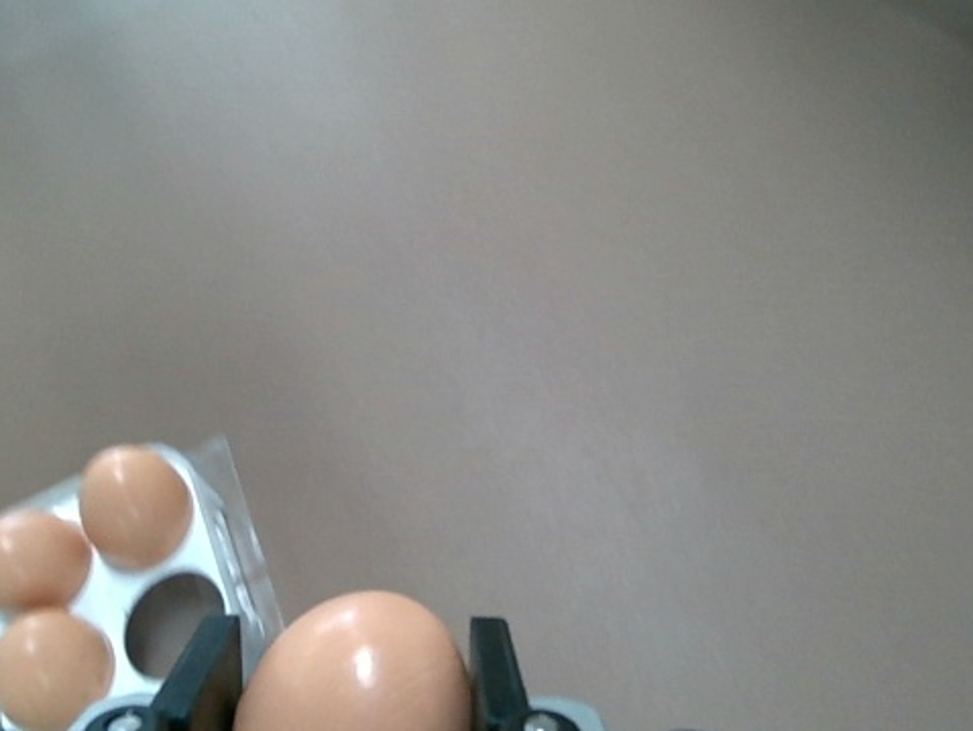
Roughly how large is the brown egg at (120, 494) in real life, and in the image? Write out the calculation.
Actual size ≈ 4.5 cm
Edges: (90, 463), (174, 548)
Apparent size = sqrt((174 - 90)^2 + (548 - 463)^2) = 120 px
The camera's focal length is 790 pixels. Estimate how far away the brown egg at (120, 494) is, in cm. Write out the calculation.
Depth = focal length * actual size / apparent size = 790 * 4.5 / 120 = 29.6 cm
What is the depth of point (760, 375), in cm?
33.2
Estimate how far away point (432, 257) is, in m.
0.394
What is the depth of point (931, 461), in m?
0.302
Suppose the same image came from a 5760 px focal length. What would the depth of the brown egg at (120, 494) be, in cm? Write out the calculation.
Depth = focal length * actual size / apparent size = 5760 * 4.5 / 120 = 216.0 cm
